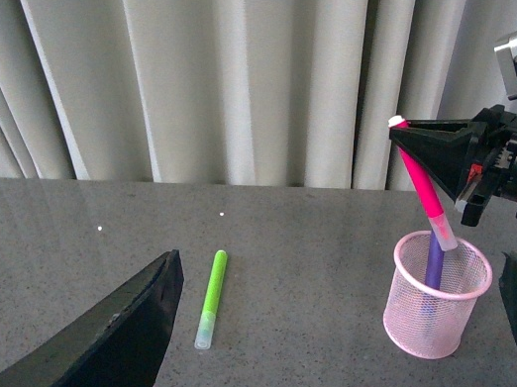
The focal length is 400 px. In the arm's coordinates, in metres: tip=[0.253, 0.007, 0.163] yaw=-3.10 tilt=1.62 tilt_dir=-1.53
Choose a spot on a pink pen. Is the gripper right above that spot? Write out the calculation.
Pink pen: at (420, 174)
Where the gripper would land: below the image
Offset right in the image ≈ 0.086 m
Offset up in the image ≈ 0.202 m
Image right, in the arm's axes = (cos(yaw), sin(yaw)) = (cos(-3.10), sin(-3.10)) = (-0.999, -0.042)
Image up, in the arm's axes = (-sin(yaw), cos(yaw)) = (0.042, -0.999)
Move = offset right × image right + offset up × image up = 0.086 × (-0.999, -0.042) + 0.202 × (0.042, -0.999) = (-0.077, -0.205) m
Goal = tip + move = (0.253, 0.007) + (-0.077, -0.205) = (0.176, -0.198) m
Length of the move = √((-0.077)² + (-0.205)²) = 0.219 m
Lined up (within 0.02 m)? 0.219 ≥ 0.02, so no
